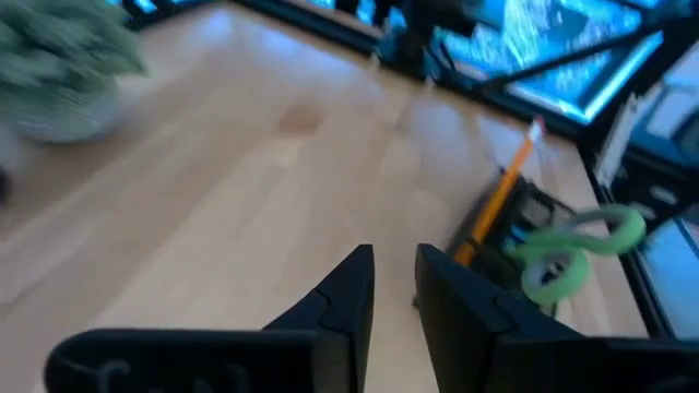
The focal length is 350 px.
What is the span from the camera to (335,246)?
339mm

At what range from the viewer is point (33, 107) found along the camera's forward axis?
26.1cm

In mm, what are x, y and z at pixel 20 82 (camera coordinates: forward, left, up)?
(242, 230, 82)

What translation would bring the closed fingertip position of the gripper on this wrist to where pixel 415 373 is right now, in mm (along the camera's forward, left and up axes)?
(165, -39, -116)

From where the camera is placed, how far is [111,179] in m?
0.313

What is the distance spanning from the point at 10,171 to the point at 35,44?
0.361 feet

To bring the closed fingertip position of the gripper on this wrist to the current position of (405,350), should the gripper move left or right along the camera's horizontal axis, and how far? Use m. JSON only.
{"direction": "right", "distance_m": 0.033}

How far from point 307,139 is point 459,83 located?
0.371 meters

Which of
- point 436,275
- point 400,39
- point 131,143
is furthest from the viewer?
point 400,39

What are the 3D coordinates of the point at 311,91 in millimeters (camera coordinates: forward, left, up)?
(531, 61, 164)

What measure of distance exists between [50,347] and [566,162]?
0.717m

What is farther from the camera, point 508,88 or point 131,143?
point 508,88

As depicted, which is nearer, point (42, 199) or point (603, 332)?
point (42, 199)

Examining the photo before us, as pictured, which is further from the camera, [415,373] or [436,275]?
[415,373]

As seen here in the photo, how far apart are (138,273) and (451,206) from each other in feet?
1.099

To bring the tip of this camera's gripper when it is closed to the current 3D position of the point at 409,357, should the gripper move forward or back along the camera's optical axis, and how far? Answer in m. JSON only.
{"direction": "forward", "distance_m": 0.173}

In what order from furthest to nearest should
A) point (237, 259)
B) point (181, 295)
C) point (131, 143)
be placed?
point (131, 143), point (237, 259), point (181, 295)

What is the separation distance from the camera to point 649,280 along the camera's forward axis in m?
0.435

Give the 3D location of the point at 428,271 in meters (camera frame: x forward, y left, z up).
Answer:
(0.084, -0.018, -0.017)

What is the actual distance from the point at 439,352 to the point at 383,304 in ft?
0.794

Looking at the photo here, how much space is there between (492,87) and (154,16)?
1.916ft

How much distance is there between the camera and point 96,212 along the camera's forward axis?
11.29 inches

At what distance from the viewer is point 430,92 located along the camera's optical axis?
0.662 metres

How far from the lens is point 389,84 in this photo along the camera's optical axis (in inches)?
24.75

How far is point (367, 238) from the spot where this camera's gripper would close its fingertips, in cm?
25.0

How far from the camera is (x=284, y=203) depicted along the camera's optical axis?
35.7 centimetres

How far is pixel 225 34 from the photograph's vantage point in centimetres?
57.3
